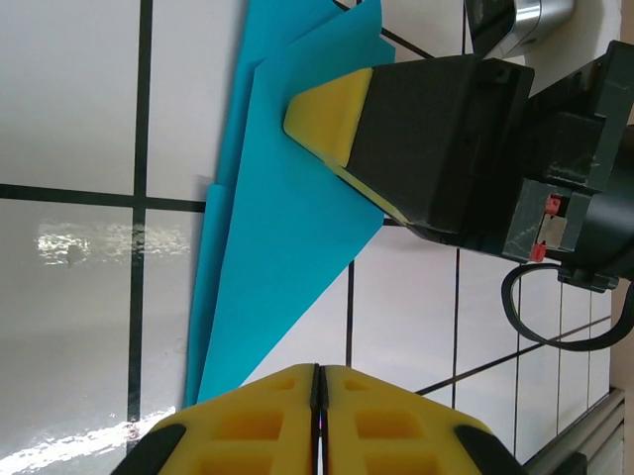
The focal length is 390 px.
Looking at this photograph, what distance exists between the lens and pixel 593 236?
0.134m

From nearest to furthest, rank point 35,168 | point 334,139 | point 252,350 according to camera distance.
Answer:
point 35,168
point 334,139
point 252,350

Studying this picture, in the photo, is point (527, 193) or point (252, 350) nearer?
point (527, 193)

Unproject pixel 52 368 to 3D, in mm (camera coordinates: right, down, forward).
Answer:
(-77, 38, 113)

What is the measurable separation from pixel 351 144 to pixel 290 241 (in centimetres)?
5.2

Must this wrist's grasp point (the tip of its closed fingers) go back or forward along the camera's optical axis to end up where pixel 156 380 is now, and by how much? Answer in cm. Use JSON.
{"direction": "forward", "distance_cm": 3.9}

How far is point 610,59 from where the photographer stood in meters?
0.106

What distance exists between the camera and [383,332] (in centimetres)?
20.9

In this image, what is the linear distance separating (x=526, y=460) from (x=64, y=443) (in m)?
0.366

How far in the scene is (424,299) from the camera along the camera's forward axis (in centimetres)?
23.3

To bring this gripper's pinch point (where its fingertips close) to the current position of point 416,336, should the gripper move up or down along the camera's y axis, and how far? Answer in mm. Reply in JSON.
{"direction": "down", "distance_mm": 23}

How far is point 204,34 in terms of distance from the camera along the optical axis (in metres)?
0.141

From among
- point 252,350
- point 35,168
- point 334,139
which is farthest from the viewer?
point 252,350

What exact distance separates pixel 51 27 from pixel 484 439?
14.6cm

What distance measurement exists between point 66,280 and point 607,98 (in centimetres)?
16.2

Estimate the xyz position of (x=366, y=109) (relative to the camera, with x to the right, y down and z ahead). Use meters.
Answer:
(0.017, -0.044, 0.132)

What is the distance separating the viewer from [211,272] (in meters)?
0.144

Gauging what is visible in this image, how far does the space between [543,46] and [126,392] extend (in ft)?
0.665

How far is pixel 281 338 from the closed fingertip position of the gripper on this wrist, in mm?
75

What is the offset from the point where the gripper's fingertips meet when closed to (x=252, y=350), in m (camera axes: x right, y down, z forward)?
(-0.027, 0.010, 0.062)

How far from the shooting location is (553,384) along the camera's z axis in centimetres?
37.8

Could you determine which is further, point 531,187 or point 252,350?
point 252,350

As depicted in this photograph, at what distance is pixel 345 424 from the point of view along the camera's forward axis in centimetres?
6.4

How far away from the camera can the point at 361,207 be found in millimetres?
192

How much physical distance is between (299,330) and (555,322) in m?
0.318

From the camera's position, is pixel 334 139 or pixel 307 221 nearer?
pixel 334 139

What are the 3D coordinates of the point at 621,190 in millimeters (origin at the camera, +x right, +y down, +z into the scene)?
(102, -16, 129)
